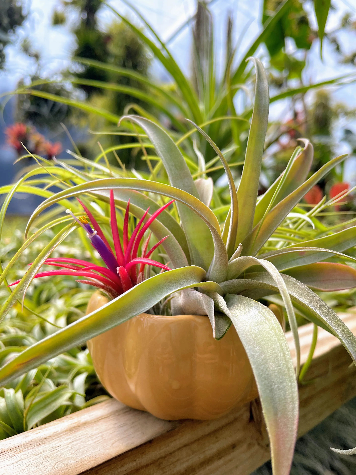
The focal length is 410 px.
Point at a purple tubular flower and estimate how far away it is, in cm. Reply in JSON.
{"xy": [97, 243], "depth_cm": 23.2}
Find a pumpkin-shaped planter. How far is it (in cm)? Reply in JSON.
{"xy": [172, 366], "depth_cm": 22.4}
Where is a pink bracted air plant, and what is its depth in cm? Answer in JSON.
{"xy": [116, 265], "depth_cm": 24.5}
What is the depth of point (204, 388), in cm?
22.8
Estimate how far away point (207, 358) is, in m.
0.224
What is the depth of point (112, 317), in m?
0.181
